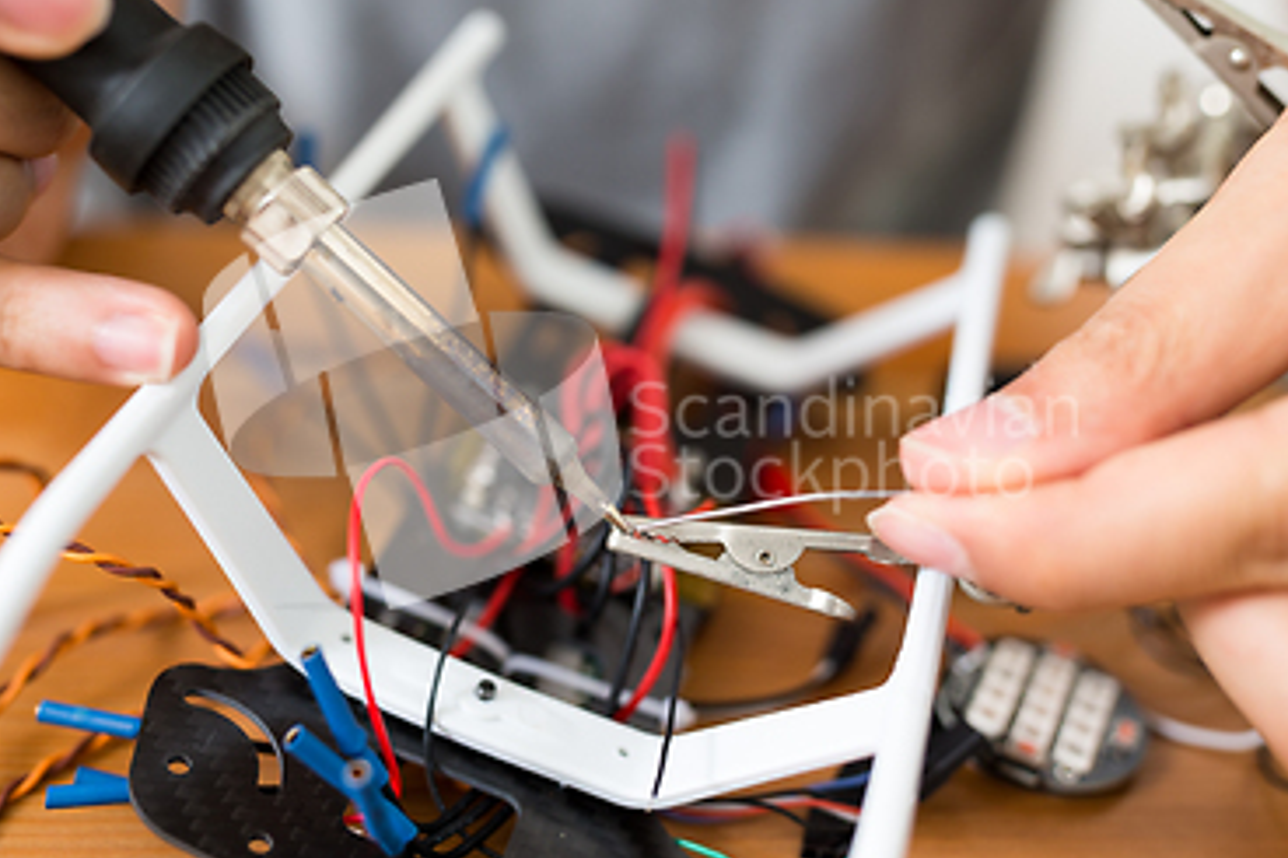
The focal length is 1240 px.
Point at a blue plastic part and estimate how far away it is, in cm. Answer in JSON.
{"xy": [358, 789], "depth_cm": 18.8}
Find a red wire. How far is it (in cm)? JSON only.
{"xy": [358, 586], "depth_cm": 21.4}
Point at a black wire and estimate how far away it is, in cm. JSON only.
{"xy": [435, 691], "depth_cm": 21.4}
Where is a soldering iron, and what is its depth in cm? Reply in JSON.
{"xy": [281, 211], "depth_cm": 19.5}
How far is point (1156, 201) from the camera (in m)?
0.279
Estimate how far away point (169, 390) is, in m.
0.196
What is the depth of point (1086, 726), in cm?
24.7
